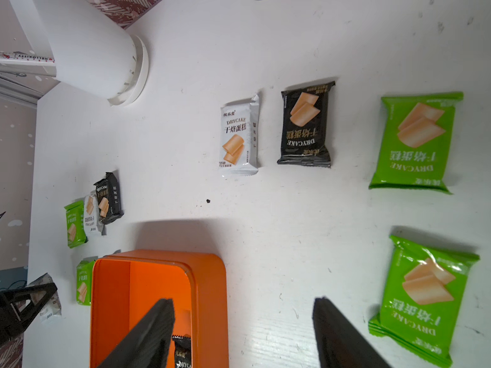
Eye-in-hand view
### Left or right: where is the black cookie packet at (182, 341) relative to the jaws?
left

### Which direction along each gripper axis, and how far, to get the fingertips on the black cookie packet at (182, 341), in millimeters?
69 mm left; 170 mm down; 82 mm forward

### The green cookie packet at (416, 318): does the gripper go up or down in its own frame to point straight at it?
down

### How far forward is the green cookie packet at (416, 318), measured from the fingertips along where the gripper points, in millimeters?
41 mm

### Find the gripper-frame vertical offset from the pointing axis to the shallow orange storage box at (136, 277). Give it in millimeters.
177 mm down

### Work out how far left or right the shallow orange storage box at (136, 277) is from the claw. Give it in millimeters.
166 mm left

